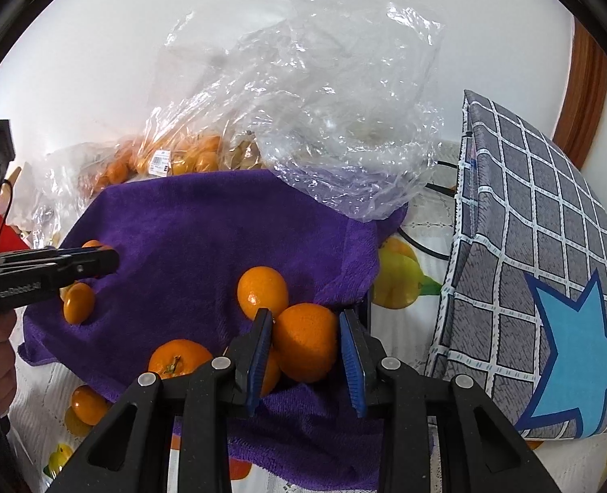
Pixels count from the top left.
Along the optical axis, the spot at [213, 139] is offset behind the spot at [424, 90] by 15.9 cm.
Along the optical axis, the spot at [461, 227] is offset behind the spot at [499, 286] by 2.7 cm.
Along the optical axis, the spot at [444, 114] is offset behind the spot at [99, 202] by 4.5 cm.
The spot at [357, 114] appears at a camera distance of 18.8 cm.
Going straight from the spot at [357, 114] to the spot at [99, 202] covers 32.3 cm.
